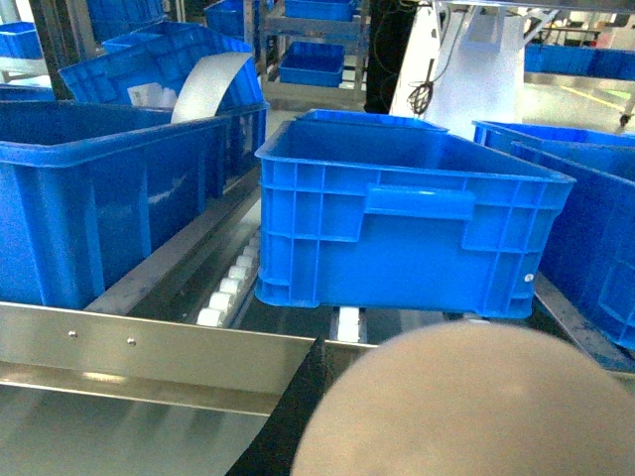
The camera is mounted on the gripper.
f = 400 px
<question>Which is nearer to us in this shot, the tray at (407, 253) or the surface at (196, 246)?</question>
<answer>the tray at (407, 253)</answer>
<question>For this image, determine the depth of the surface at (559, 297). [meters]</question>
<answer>0.470 m</answer>
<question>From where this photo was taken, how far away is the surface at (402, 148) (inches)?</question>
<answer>30.9 in</answer>
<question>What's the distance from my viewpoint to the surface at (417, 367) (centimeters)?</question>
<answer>8.0 cm</answer>
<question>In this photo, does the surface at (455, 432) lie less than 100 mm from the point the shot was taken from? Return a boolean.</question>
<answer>true</answer>
